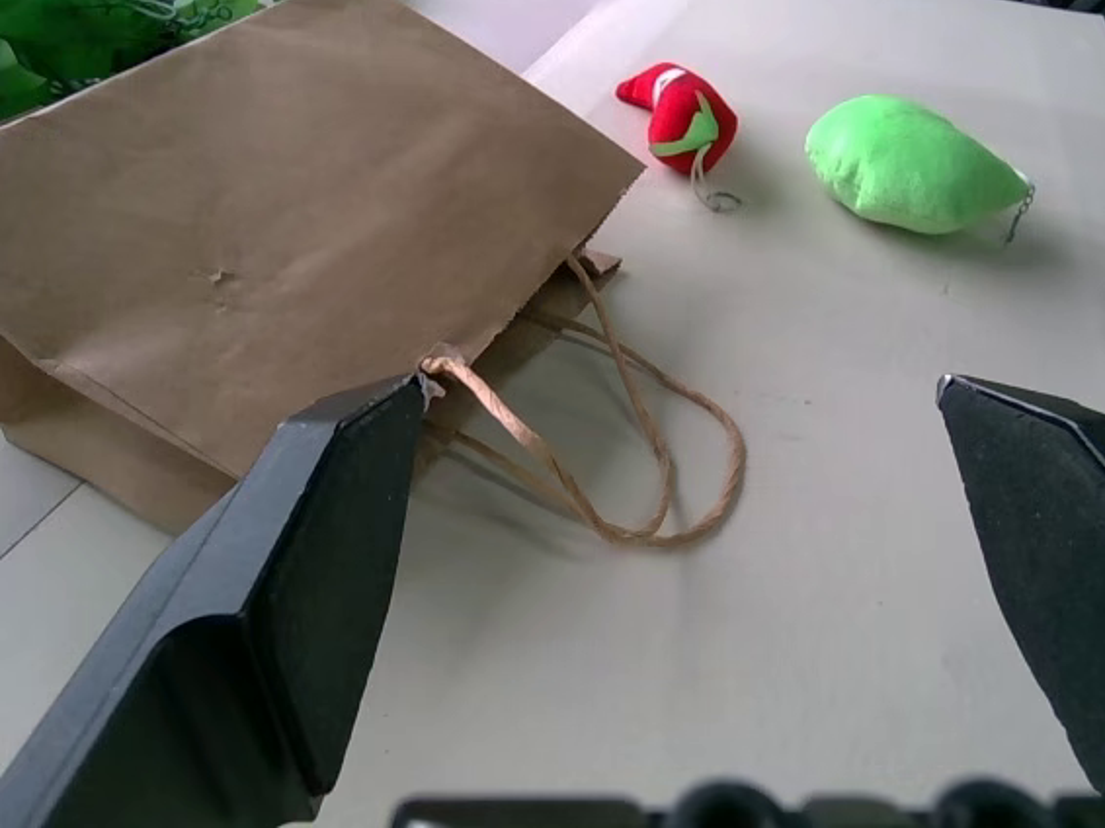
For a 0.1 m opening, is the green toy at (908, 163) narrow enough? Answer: yes
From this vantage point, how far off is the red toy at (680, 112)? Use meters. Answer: 0.386 m
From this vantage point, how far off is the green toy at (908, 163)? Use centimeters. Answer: 35.5 cm
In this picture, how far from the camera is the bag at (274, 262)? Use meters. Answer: 0.245 m
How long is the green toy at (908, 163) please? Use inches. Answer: 4.5 in
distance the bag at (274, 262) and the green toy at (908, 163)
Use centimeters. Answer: 27.3 cm
